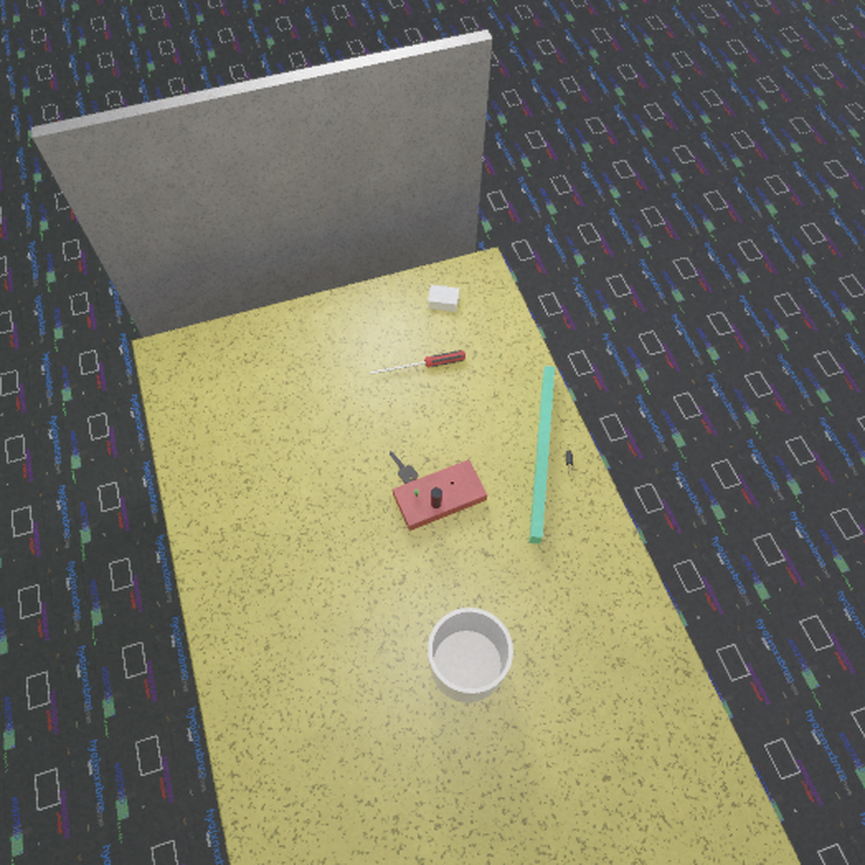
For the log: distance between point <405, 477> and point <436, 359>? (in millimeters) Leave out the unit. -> 194
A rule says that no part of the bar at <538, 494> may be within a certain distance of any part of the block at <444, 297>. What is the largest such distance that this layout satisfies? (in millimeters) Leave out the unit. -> 171
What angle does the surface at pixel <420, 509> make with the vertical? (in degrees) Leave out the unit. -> 89
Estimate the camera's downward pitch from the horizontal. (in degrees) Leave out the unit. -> 61
